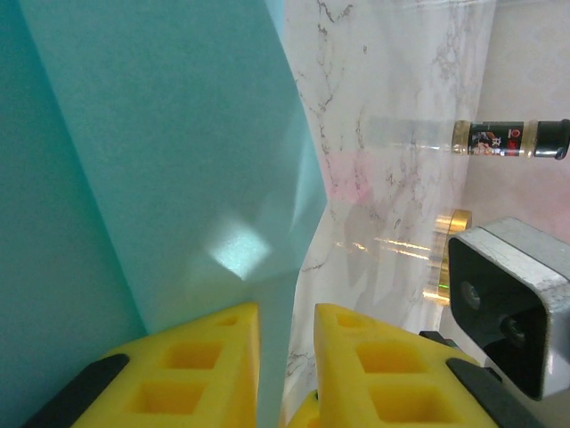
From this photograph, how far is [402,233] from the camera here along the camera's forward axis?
0.26 metres

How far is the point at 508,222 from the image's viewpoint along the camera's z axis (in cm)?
11.5

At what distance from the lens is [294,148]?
0.11 meters

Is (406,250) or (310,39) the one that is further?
(406,250)

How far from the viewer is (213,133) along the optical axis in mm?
80

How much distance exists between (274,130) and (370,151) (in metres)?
0.09

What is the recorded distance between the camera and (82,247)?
6.0 cm

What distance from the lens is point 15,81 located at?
0.159ft

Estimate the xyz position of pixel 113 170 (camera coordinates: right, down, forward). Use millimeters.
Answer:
(-31, -8, 63)

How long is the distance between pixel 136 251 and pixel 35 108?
0.03 m

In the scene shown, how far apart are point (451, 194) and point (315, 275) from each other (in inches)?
15.04

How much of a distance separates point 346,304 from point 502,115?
1.966 ft

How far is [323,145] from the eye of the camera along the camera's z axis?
0.427 feet

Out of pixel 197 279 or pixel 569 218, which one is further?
pixel 569 218

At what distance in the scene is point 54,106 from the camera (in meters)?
0.05

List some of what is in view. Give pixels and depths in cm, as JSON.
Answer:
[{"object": "paper", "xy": [159, 160], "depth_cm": 7.0}]

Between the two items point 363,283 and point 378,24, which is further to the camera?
point 363,283

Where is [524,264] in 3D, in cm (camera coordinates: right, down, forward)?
(6.7, 1.5, 9.7)
